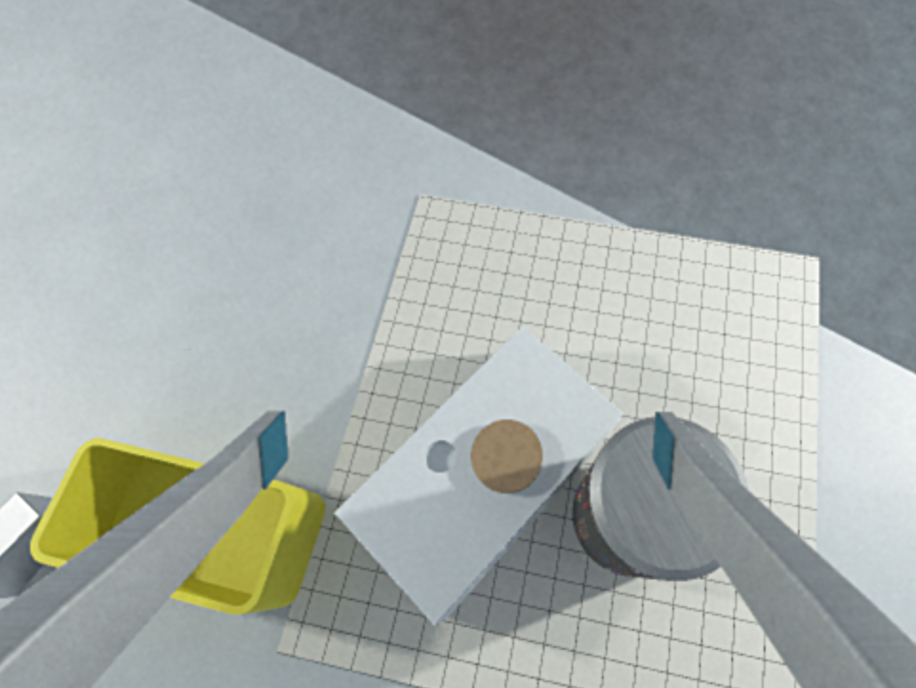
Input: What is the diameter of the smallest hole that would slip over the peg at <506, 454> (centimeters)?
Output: 4
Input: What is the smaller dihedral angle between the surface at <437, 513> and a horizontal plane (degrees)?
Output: 0
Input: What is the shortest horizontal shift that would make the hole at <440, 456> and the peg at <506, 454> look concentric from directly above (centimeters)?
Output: 4
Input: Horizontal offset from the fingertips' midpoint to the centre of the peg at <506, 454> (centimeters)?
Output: 2
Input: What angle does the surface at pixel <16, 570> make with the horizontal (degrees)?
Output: 90
